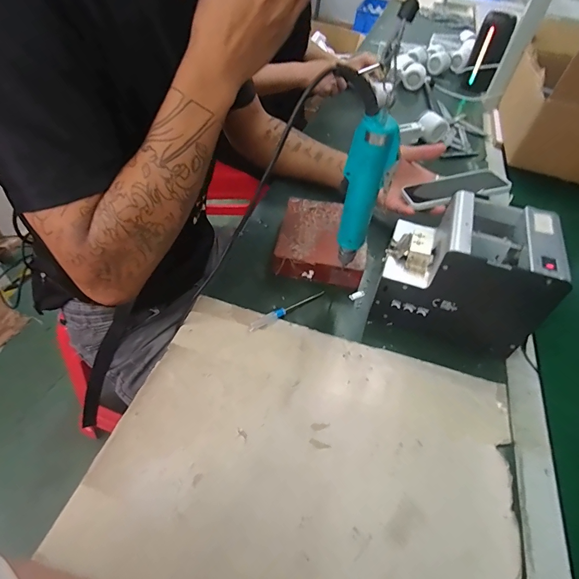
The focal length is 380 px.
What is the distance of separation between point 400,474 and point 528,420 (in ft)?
0.561

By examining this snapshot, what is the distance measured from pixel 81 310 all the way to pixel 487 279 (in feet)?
1.932

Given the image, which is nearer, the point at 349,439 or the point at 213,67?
the point at 213,67

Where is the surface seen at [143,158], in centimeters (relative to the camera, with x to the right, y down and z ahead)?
(-14.4, -12.9, 37.2)

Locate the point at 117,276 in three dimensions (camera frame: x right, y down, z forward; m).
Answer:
(-0.182, -0.014, 0.400)

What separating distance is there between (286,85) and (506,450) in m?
0.809

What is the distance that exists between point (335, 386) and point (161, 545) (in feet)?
0.750

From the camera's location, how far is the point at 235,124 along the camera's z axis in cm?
66.2

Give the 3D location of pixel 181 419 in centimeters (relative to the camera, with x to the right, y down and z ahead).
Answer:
(-11.6, 14.0, 40.5)

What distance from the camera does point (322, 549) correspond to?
1.103 ft

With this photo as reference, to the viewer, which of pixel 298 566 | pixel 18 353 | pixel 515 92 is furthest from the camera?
pixel 18 353

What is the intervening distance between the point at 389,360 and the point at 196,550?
0.938 feet

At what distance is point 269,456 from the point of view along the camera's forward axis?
0.384 metres

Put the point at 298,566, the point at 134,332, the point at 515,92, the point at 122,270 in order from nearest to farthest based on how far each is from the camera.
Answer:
1. the point at 298,566
2. the point at 122,270
3. the point at 134,332
4. the point at 515,92

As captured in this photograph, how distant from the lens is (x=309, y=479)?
37.4cm

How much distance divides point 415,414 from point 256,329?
0.213 m

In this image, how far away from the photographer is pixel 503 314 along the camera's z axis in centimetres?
43.2

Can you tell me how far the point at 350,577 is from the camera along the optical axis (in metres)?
0.324

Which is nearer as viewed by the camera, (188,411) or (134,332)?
(188,411)

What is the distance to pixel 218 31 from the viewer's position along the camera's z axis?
1.147ft

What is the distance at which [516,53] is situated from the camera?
0.925 m

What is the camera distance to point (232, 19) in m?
0.345

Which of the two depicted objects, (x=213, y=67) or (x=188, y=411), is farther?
(x=188, y=411)
